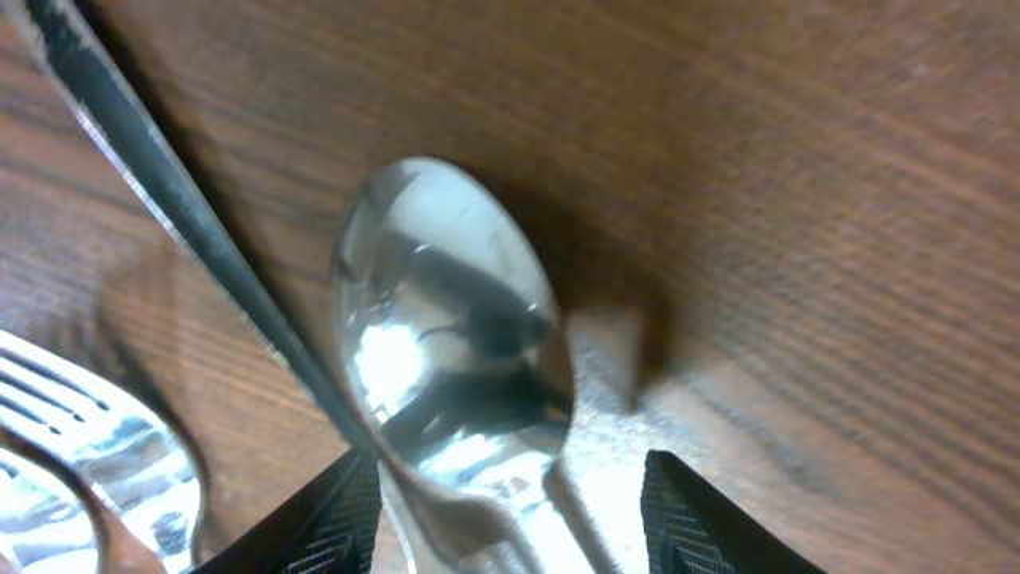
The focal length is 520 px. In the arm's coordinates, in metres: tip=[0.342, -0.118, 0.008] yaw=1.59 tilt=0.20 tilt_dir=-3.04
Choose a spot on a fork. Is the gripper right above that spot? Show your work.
Fork: at (69, 412)
Going straight down, the gripper lands at: (506, 423)
Offset right in the picture ≈ -0.096 m
Offset up in the picture ≈ 0.002 m
Picture right, in the arm's axes = (cos(yaw), sin(yaw)) = (cos(1.59), sin(1.59)) = (-0.019, 1.000)
Picture up, in the arm's axes = (-sin(yaw), cos(yaw)) = (-1.000, -0.019)
Move = offset right * picture right + offset up * picture up = -0.096 * (-0.019, 1.000) + 0.002 * (-1.000, -0.019) = (0.000, -0.096) m
Goal = tip + move = (0.342, -0.118) + (0.000, -0.096) = (0.342, -0.214) m
Distance to move = sqrt(0.000^2 + (-0.096)^2) = 0.096 m
Lined up (within 0.02 m)? 0.096 >= 0.02, so no
